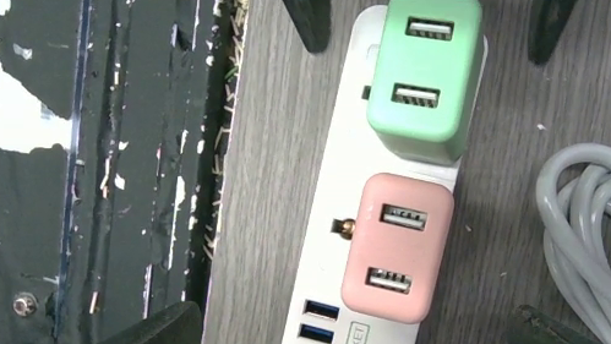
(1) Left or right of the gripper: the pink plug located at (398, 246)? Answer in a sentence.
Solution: To reach the pink plug located at (398, 246), the hand has to go right.
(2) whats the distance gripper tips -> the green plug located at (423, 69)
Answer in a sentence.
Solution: Measured from the fingertips, the green plug located at (423, 69) is 7.0 cm away.
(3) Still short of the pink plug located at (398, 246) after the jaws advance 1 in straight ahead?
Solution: No
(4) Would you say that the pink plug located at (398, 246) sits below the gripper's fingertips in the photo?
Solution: No.
